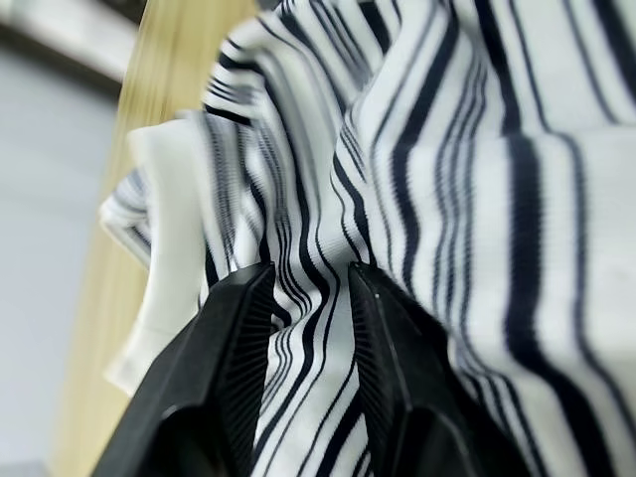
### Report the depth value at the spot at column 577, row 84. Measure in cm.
About 6.3 centimetres from the camera.

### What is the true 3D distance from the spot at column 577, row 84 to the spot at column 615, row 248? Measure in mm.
Best guess: 37 millimetres.

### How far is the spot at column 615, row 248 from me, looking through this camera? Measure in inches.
About 2.0 inches.

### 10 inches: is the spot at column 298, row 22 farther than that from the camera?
Nope.

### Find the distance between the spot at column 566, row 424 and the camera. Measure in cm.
The depth is 5.2 centimetres.

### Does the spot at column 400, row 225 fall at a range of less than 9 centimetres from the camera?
Yep.

